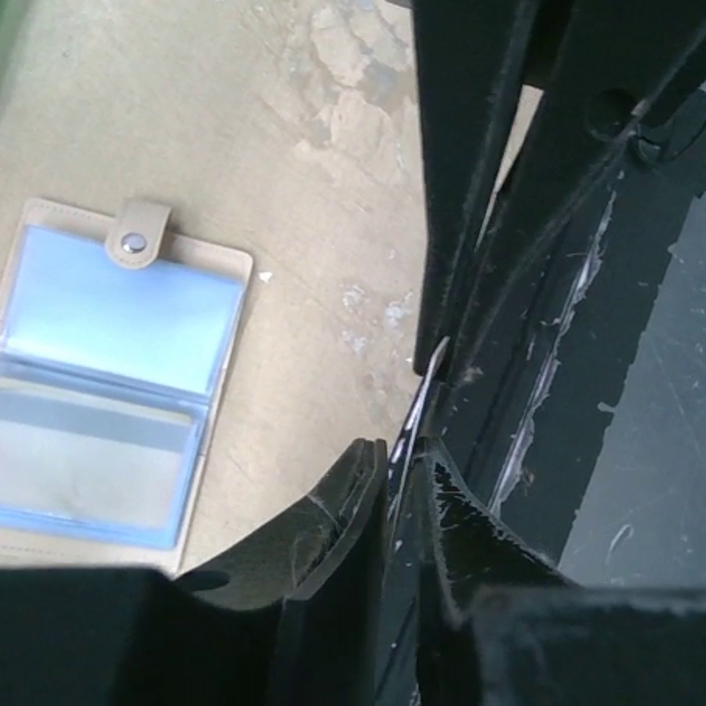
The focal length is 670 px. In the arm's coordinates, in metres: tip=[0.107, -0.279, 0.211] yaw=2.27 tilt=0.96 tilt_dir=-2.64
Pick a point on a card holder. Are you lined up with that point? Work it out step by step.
Card holder: pixel (73, 479)
Spot straight below the gripper: (305, 426)
Gap right in the image ≈ -0.106 m
Gap up in the image ≈ -0.025 m
Image right, in the arm's axes = (cos(yaw), sin(yaw)) = (cos(2.27), sin(2.27)) = (-0.644, 0.765)
Image up, in the arm's axes = (-sin(yaw), cos(yaw)) = (-0.765, -0.644)
Move = gap right × image right + gap up × image up = -0.106 × (-0.644, 0.765) + (-0.025) × (-0.765, -0.644) = (0.087, -0.065) m
Target = tip + move = (0.107, -0.279) + (0.087, -0.065) = (0.194, -0.344) m
Length of the move = √(0.087² + (-0.065)²) = 0.109 m
Lined up (within 0.02 m)? 0.109 ≥ 0.02, so no
